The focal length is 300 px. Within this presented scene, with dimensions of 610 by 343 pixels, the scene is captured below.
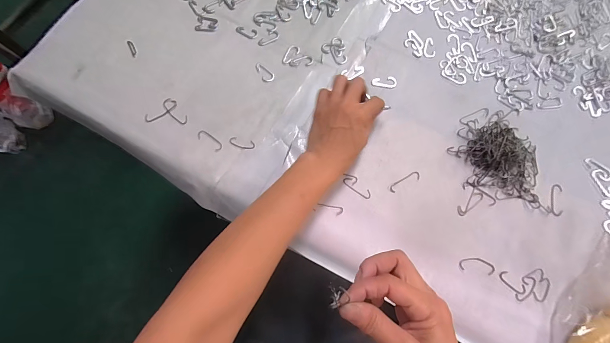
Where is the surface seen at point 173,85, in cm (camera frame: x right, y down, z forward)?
(-19.4, -12.6, 44.4)

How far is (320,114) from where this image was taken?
0.361 meters

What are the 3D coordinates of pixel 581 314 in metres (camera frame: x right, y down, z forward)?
(0.308, 0.159, 0.336)

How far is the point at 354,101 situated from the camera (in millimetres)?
352

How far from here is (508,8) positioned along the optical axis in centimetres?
48.3

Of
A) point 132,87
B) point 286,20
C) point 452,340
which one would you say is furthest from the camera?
point 286,20

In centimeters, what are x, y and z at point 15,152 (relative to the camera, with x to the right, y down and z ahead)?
(-124.6, -8.3, 130.4)

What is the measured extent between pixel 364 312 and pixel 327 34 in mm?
407

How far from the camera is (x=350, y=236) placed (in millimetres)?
379

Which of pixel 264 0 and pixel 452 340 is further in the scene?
pixel 264 0

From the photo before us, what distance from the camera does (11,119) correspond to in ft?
4.104

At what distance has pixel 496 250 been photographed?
0.371 meters

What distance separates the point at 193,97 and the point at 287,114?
140 mm

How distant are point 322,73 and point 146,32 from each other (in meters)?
0.286

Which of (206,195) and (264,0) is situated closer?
(206,195)

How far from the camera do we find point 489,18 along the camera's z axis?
478mm

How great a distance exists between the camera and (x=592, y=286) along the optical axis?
34.3cm

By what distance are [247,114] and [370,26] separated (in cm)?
24.3

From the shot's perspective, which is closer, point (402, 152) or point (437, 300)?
point (437, 300)

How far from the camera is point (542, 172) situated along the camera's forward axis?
396mm

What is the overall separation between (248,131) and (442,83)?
294mm

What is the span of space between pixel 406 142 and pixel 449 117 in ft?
0.244

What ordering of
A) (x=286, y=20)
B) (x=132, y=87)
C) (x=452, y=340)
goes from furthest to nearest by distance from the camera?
(x=286, y=20) → (x=132, y=87) → (x=452, y=340)
